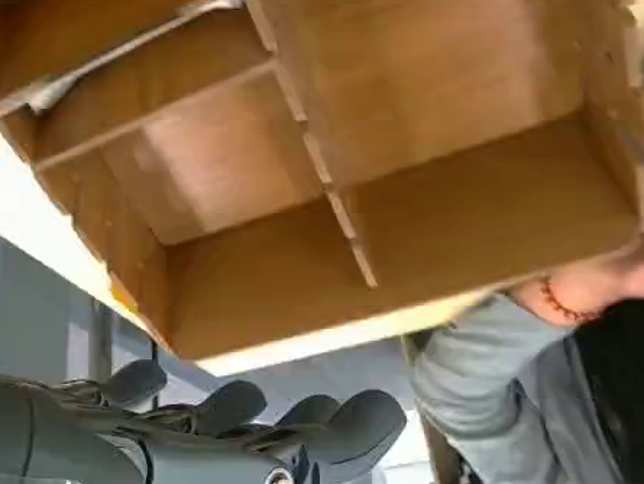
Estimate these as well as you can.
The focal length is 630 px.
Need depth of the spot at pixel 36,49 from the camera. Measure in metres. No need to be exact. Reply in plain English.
Relative to the camera, the spot at pixel 36,49 sits at a depth of 0.21 m.
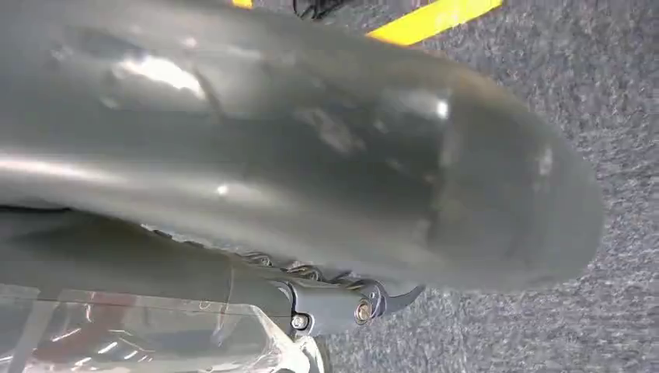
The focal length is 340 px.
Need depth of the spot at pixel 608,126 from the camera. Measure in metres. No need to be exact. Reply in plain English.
Relative to the camera, the spot at pixel 608,126 sits at a depth of 0.55 m.
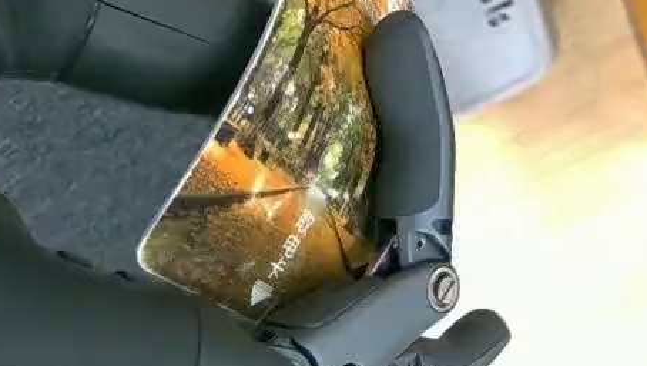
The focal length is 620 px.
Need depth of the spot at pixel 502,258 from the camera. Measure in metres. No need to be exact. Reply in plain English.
Relative to the camera, the spot at pixel 502,258 sits at a depth of 0.28 m.
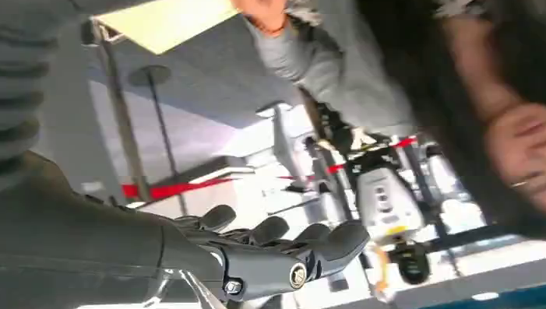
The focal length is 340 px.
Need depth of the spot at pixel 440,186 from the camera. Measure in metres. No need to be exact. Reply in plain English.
Relative to the camera, the spot at pixel 440,186 sits at a depth of 1.60 m.
